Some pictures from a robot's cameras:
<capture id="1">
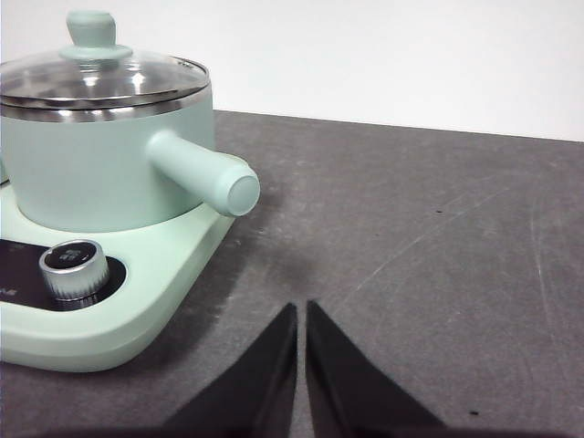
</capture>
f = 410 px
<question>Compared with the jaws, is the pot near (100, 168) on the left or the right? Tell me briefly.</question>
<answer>Should be left.</answer>
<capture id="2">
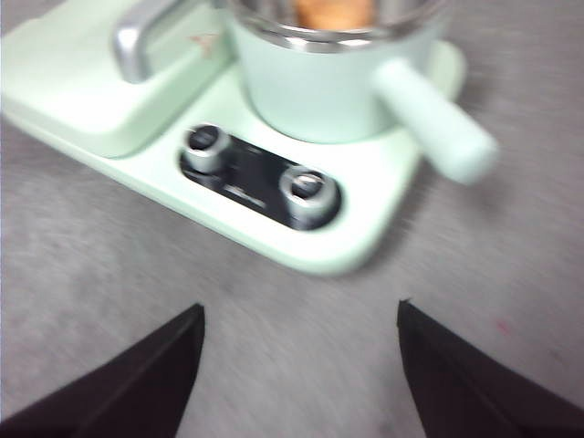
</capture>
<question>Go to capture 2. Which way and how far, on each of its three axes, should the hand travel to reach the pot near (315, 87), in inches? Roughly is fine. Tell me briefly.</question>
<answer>0 in to the right, 2 in up and 7 in forward.</answer>
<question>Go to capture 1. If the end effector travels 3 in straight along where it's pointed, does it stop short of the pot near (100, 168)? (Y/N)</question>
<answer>Y</answer>
